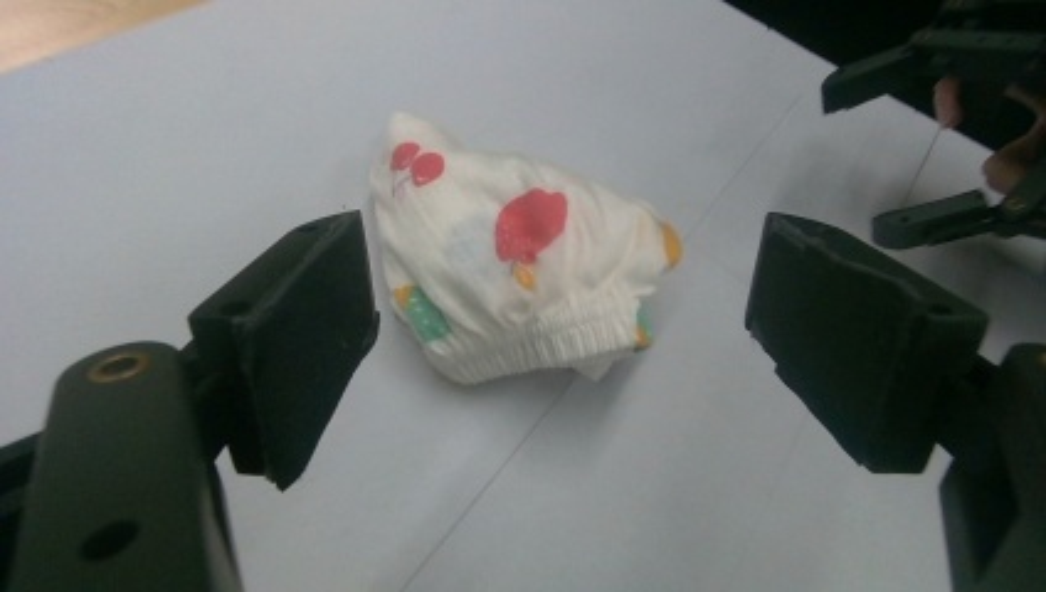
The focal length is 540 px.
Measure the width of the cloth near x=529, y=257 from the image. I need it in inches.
About 4.4 inches, judging by the image.
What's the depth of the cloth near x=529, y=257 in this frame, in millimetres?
Somewhere near 195 millimetres.
